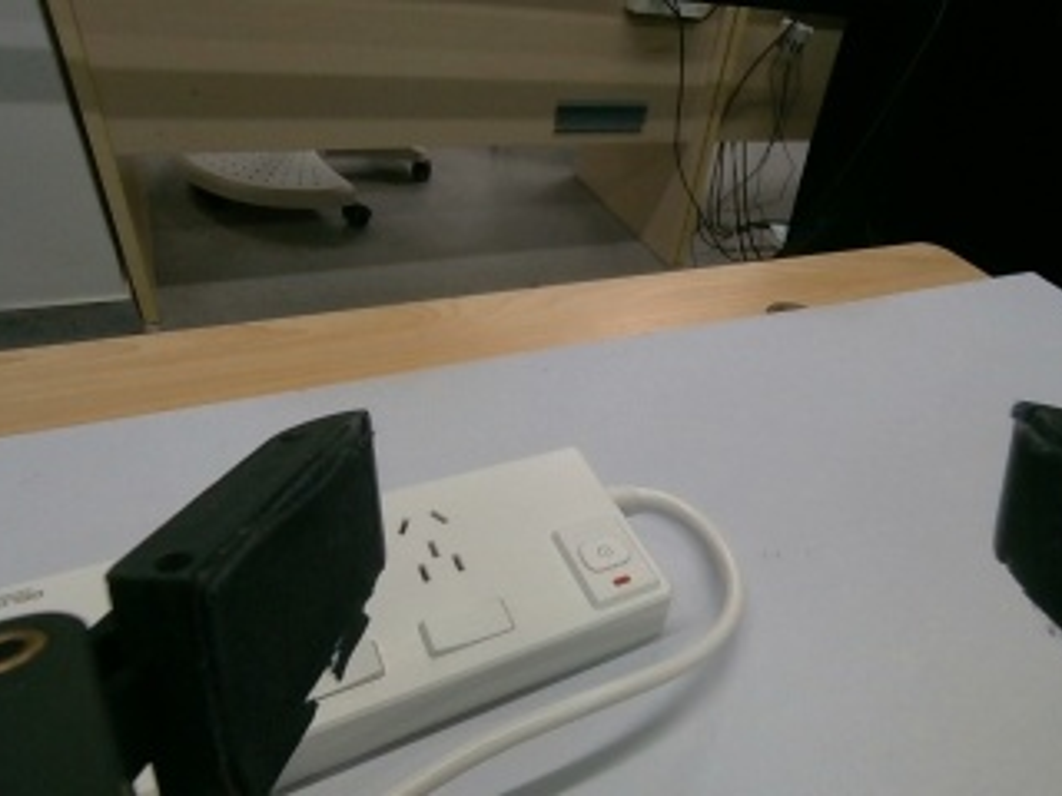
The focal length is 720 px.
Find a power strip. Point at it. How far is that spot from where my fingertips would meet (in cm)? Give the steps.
Where the fingertips would meet: at (676, 446), depth ~ 11.4 cm
Power strip: at (522, 588), depth ~ 26.0 cm
Ahead = object depth - fingertip depth = 26.0 - 11.4 = 14.6 cm
Right of the fingertips ~ -4.3 cm
Down from the fingertips ~ 6.1 cm
Straight-line distance = sqrt(ahead**2 + right**2 + down**2) = sqrt(14.6**2 + (-4.3)**2 + 6.1**2) = 16.4 cm
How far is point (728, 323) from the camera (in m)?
0.48
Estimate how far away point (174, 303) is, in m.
1.45
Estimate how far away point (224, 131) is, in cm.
125.6
